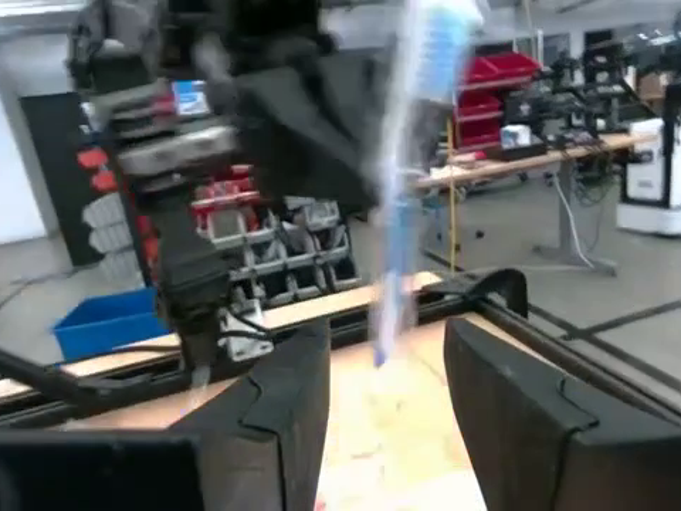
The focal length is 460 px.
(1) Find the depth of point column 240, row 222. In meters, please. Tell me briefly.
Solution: Point column 240, row 222 is at a depth of 2.1 m.
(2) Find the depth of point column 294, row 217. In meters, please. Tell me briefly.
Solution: Point column 294, row 217 is at a depth of 2.2 m.
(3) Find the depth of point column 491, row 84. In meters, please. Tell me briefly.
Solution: Point column 491, row 84 is at a depth of 3.7 m.
